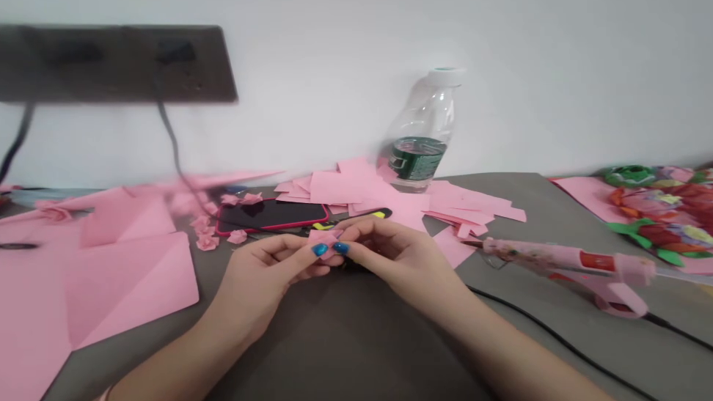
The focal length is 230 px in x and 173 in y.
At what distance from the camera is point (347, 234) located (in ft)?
0.71

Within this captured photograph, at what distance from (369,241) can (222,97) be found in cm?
26.5

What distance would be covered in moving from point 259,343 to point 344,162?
0.30 meters

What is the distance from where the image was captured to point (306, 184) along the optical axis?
13.81 inches

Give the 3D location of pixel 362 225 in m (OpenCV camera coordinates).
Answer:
(0.004, 0.030, 0.224)

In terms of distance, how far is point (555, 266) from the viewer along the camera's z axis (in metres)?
0.26

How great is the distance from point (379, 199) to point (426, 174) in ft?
0.24

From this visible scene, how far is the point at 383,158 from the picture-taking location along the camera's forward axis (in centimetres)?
34.9

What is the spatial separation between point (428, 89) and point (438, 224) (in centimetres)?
21.9

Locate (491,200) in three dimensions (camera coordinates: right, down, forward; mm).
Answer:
(190, -2, 391)

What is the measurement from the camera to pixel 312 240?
8.06 inches

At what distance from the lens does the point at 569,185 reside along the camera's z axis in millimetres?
475

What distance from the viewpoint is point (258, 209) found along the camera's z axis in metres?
0.33

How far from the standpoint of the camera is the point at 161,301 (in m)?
0.20

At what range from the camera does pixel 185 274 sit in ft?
0.72

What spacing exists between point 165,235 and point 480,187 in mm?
467

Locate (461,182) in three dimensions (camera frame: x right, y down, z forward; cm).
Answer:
(16.7, -4.2, 42.6)

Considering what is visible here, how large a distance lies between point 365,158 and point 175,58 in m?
0.27
